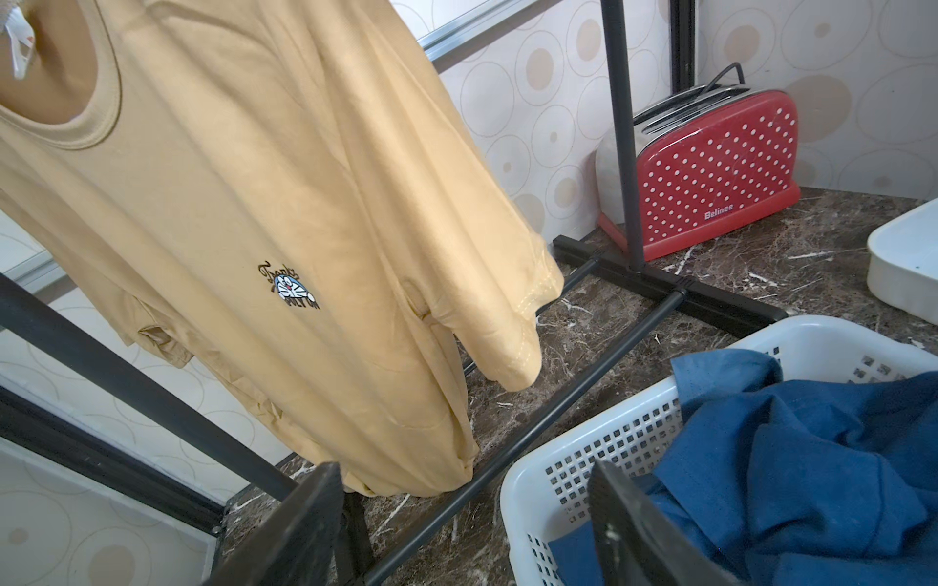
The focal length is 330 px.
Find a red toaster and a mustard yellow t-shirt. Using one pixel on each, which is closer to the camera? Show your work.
Red toaster: pixel (714, 139), depth ≈ 47.5 cm
Mustard yellow t-shirt: pixel (265, 200), depth ≈ 19.3 cm
Compare the depths: 19.3 < 47.5
Closer: mustard yellow t-shirt
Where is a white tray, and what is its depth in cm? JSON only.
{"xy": [822, 348], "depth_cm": 29.8}
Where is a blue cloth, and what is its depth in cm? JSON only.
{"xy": [796, 470], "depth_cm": 19.1}
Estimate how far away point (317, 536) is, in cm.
8.0
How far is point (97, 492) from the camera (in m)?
0.47
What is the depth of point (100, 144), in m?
0.21
